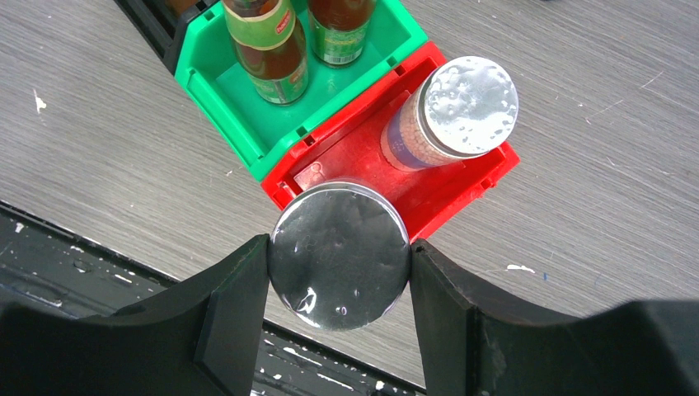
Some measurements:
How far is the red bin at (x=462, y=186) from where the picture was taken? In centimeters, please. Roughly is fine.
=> Looks like 30cm.
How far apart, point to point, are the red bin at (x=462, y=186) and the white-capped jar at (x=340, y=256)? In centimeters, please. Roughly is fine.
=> Roughly 19cm.
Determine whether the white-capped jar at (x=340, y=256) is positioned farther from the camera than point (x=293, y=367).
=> Nope.
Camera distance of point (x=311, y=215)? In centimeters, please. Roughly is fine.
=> I'd estimate 13cm.
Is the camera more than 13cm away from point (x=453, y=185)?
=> Yep.
